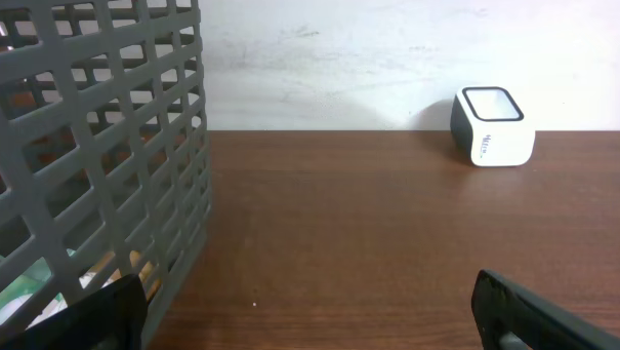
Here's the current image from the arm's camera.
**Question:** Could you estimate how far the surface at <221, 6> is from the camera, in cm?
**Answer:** 53.3 centimeters.

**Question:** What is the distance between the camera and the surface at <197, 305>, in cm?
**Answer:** 29.7 centimeters.

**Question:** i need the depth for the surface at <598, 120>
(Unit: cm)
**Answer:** 59.2 centimeters.

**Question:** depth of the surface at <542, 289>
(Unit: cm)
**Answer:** 30.3 centimeters.

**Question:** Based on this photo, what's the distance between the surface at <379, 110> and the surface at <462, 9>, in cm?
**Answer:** 20.2 centimeters.

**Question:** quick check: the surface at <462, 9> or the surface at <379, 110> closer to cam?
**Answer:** The surface at <462, 9>.

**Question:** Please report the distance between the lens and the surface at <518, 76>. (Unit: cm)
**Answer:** 56.0 centimeters.

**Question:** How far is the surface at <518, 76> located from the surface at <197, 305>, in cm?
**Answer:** 59.8 centimeters.

